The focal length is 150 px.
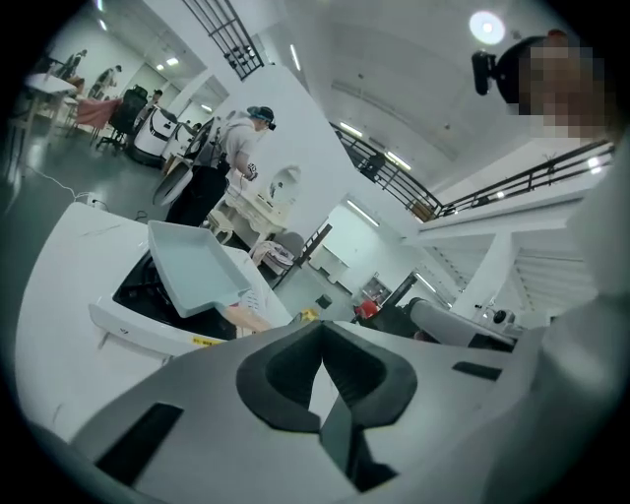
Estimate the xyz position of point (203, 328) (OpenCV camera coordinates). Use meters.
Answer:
(-0.187, 0.128, 0.193)

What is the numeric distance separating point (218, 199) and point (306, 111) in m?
2.375

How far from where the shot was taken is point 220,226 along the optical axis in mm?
1482

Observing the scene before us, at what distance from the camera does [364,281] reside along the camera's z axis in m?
4.616

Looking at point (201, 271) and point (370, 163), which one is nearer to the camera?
point (201, 271)

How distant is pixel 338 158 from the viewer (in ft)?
6.888

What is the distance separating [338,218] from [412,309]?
4.734 metres

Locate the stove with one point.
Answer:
(143, 294)

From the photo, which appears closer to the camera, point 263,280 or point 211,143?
point 263,280

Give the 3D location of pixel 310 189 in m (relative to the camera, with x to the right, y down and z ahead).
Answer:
(-0.103, -0.922, 2.148)

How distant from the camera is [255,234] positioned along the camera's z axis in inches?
90.88

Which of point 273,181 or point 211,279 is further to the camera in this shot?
point 273,181

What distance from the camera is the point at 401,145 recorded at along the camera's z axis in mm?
5055

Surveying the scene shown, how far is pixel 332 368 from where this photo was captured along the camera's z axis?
0.081 meters

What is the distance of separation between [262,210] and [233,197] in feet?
1.486

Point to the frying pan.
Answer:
(192, 266)

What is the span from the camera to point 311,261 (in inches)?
184.34

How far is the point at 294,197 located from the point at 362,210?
9.813 ft

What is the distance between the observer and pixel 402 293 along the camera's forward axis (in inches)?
181.63
